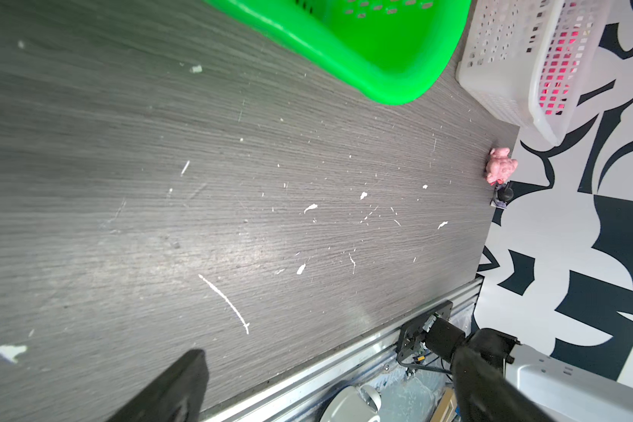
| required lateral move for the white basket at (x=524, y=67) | right |
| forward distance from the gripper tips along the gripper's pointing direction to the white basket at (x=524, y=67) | 25 centimetres |
